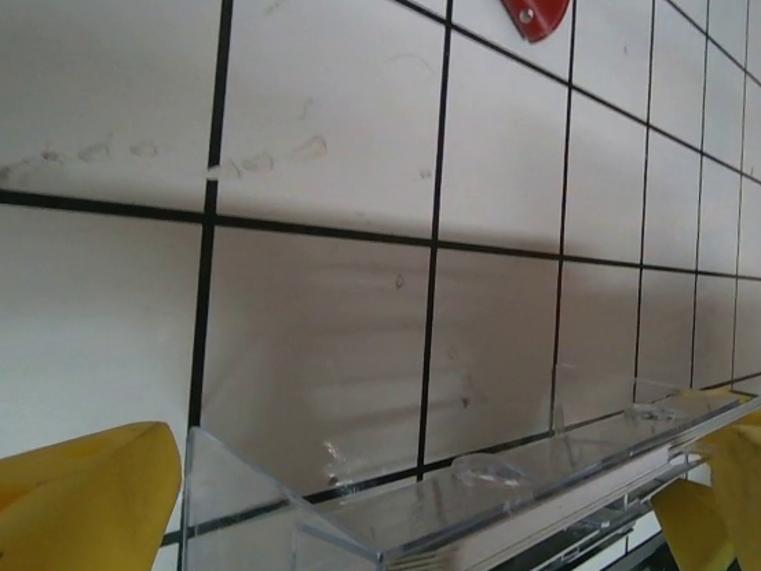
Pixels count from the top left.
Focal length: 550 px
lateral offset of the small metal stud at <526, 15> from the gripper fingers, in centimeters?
To be in line with the small metal stud at <526, 15>, the fingertips should slide 4.1 cm to the right.
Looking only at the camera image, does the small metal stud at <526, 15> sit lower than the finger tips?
No.
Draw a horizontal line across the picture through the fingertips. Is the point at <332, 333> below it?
No.
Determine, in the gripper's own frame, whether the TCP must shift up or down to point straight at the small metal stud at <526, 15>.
To aim directly at the small metal stud at <526, 15>, the end effector must shift, in its own frame, up.
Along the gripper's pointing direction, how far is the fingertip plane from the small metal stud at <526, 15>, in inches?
The approach depth from the fingertips to the small metal stud at <526, 15> is about 8.8 in.
